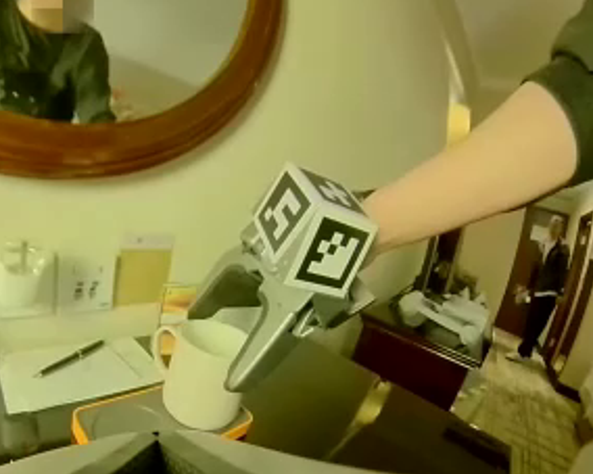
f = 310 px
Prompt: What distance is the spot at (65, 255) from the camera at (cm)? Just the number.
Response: 32.9

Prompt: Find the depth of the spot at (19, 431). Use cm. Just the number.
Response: 17.9

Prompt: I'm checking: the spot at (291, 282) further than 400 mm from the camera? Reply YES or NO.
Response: NO

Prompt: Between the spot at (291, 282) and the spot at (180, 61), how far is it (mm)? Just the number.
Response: 382

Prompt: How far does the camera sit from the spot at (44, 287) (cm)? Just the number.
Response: 30.6

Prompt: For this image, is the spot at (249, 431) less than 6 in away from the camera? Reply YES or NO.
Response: NO

